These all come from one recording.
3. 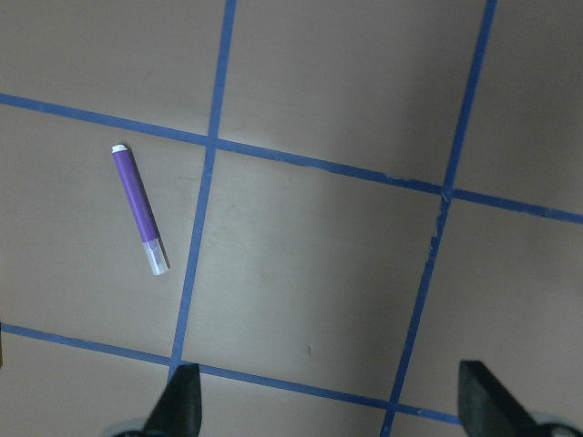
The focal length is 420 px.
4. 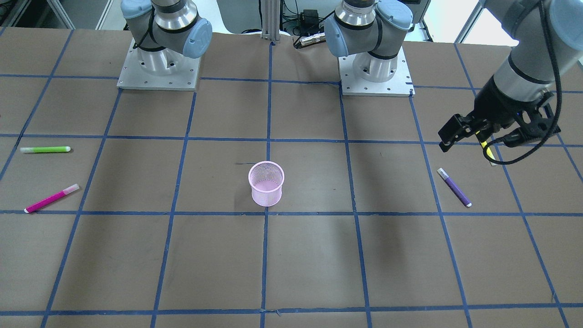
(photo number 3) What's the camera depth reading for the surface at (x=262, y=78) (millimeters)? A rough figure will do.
About 411 millimetres
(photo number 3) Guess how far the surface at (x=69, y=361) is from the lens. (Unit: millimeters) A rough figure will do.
About 461 millimetres
